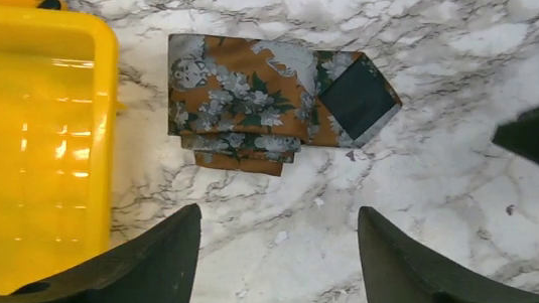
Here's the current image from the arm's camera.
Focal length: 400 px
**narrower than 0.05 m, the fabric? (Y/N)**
N.

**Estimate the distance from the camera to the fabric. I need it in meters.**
0.259 m.

